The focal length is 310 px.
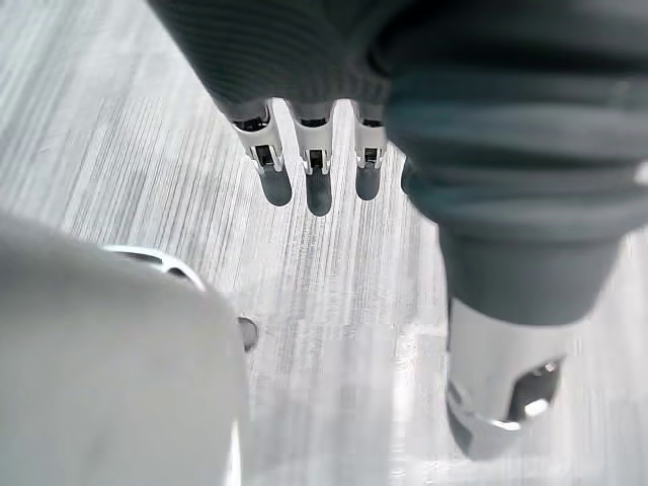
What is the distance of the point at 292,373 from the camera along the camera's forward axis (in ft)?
1.669

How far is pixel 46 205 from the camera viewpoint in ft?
1.476

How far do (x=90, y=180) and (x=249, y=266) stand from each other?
27.4 centimetres

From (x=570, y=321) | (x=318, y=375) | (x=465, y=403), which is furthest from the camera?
(x=318, y=375)

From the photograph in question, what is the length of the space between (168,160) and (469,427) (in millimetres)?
557

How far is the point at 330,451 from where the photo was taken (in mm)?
504

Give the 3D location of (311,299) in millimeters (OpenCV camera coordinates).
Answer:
(-38, 83, 543)

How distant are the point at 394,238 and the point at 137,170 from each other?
0.470 metres

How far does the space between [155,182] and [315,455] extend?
51.4 centimetres

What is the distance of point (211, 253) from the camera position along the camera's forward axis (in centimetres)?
50.8

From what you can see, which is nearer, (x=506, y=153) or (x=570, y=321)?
(x=506, y=153)

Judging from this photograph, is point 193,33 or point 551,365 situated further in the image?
point 551,365

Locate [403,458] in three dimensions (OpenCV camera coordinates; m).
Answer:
(0.125, 0.361, 0.539)

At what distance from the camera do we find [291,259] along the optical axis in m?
0.546

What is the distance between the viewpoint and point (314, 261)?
1.831 feet

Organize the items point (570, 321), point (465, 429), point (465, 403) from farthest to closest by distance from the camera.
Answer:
point (465, 429)
point (465, 403)
point (570, 321)

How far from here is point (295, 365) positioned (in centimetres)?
51.3

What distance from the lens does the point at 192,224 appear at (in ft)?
1.671

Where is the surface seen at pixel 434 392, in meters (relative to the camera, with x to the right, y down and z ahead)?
(0.194, 0.266, 0.583)

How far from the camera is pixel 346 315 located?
557 mm

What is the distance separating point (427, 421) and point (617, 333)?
1.998 ft

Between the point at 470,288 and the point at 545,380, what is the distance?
2.88 inches

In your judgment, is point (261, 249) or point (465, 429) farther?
point (261, 249)
